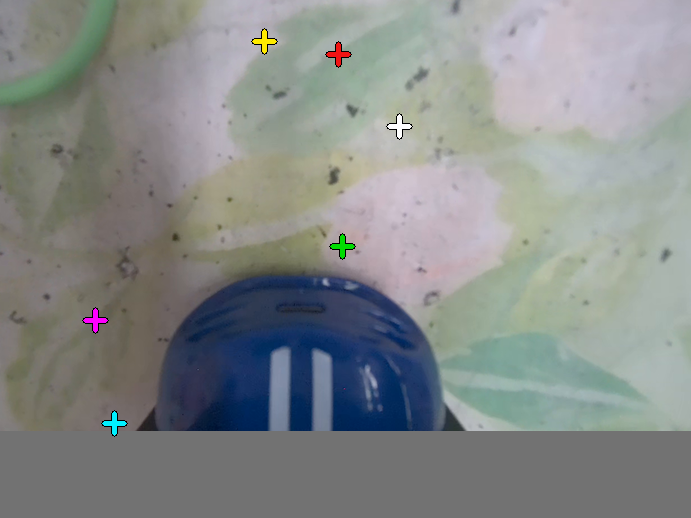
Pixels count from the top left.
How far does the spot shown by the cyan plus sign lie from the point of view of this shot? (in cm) 9.9 centimetres
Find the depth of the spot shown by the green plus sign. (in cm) 8.6 centimetres
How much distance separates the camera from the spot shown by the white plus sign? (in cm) 7.8 centimetres
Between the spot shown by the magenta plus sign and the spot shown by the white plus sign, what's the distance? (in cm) 8.4 centimetres
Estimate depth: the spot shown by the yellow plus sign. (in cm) 7.1 centimetres
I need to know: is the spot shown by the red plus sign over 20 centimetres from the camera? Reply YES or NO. NO
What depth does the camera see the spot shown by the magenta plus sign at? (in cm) 8.8 centimetres
